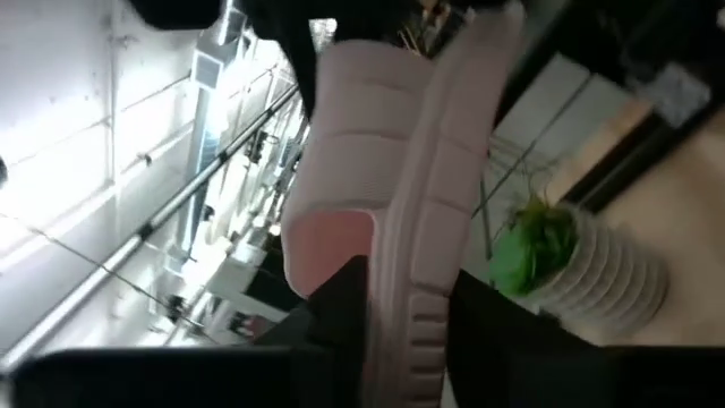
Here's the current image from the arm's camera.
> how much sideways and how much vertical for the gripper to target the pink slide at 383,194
0.5 cm left; 2.4 cm up
